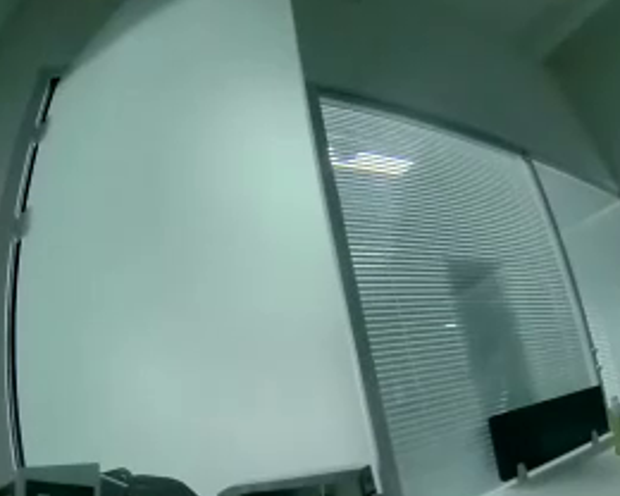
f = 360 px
Question: Distance between the spot at pixel [363, 146] and the spot at pixel [432, 492] please
(in cm)
Answer: I get 124.5 cm.

Question: Compute the depth of the spot at pixel [270, 339] in camera coordinates. (in cm)
Answer: 94.9 cm, roughly.

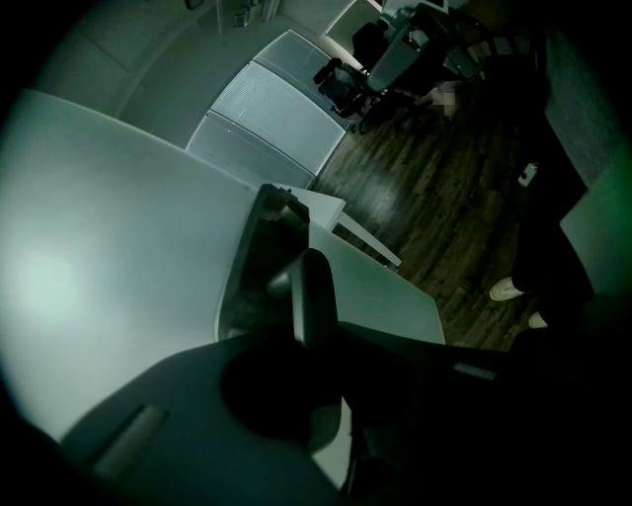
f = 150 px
Question: Distance between the spot at pixel [242, 155] and the spot at pixel [287, 165] please
(in cm)
Answer: I get 79.8 cm.

Question: Compute the depth of the spot at pixel [315, 147] in camera coordinates. (in cm)
Answer: 246.9 cm, roughly.

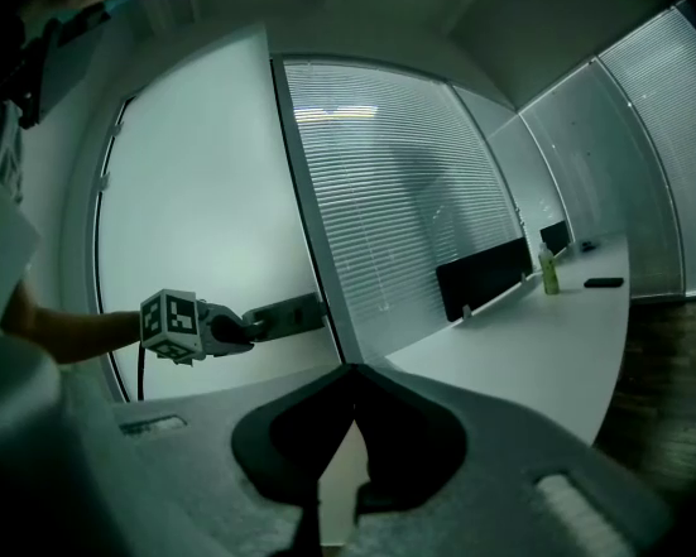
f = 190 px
Question: Distance between the spot at pixel [355, 334] and the spot at pixel [484, 182] please
(in cm)
Answer: I get 110.8 cm.

Question: Compute the depth of the spot at pixel [332, 353] in camera coordinates. (in cm)
Answer: 63.1 cm, roughly.

